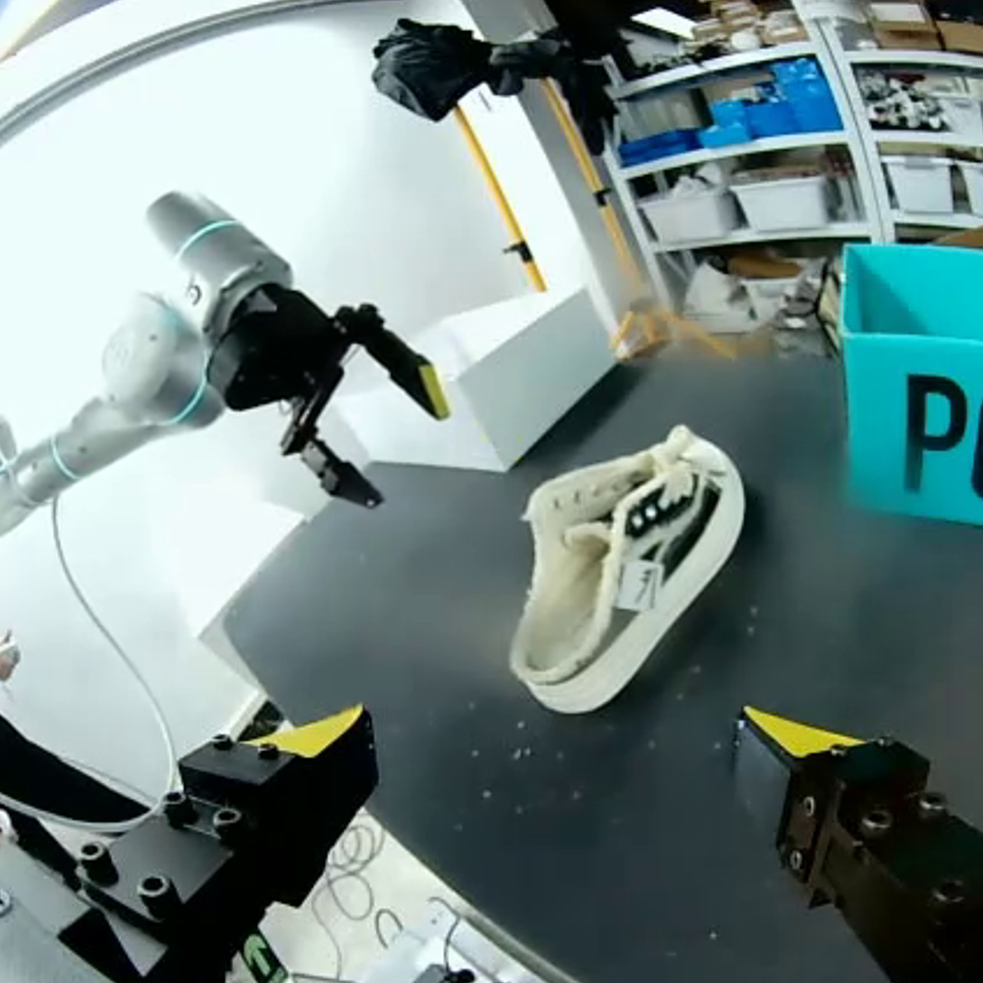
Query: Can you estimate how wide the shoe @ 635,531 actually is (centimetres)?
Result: That'd be about 13.5 cm.
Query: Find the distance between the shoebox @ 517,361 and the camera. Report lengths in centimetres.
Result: Around 59.2 cm.
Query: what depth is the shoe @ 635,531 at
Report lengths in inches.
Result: Maybe 12.8 in.
